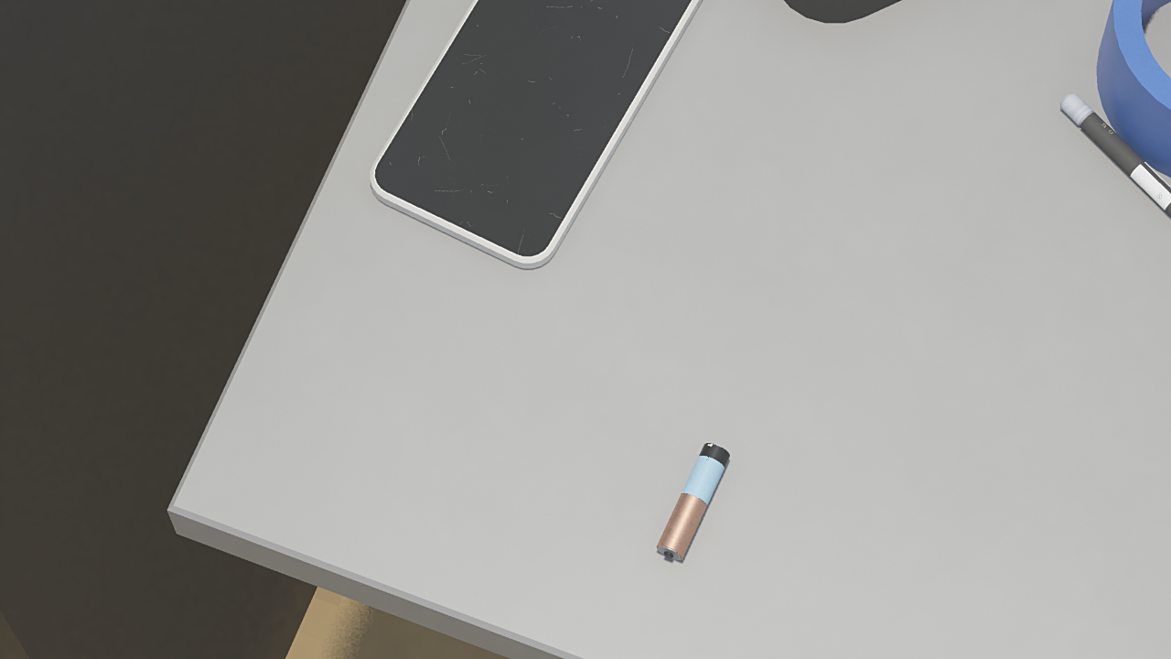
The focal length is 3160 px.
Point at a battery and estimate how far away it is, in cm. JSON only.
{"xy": [692, 502], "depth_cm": 114.5}
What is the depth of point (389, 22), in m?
1.657
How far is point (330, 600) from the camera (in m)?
1.953
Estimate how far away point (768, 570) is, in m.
1.145
